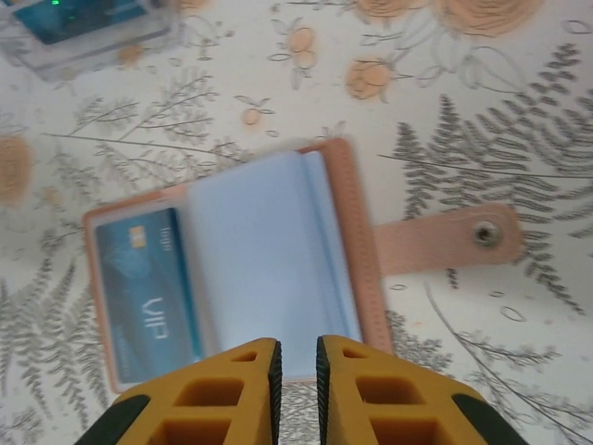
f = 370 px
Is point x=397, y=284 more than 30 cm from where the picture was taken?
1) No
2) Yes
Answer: 1) No
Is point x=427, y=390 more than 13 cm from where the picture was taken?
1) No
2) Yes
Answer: 1) No
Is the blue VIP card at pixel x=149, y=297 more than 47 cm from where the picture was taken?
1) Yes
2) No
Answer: 2) No
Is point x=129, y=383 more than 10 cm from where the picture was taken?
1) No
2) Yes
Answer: 2) Yes
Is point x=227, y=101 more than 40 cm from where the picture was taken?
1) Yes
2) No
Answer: 2) No
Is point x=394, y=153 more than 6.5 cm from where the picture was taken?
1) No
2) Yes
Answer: 2) Yes
